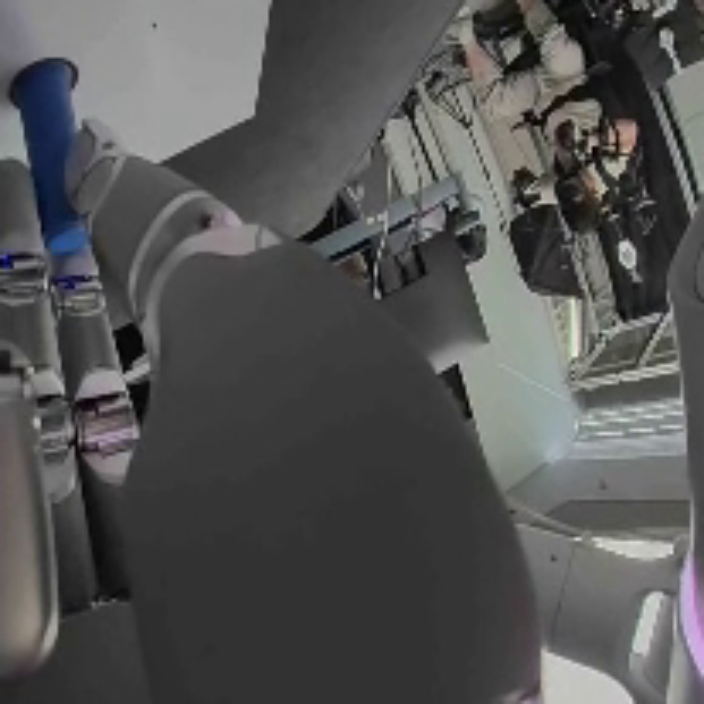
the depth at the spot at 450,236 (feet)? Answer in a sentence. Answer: From the viewpoint of this photo, the spot at 450,236 is 5.4 ft away.
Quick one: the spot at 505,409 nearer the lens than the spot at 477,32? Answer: no
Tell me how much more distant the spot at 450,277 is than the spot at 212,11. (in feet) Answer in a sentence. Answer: The offset in depth of the spot at 450,277 relative to the spot at 212,11 is 4.9 ft.
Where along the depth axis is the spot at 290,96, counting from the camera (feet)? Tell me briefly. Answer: The scene depth at the spot at 290,96 is 0.8 ft.
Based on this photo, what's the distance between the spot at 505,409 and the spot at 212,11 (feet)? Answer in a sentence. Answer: From the spot at 505,409 to the spot at 212,11 it is 11.6 ft.
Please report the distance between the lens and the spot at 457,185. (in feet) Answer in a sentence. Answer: From where the picture was taken, the spot at 457,185 is about 5.1 ft away.
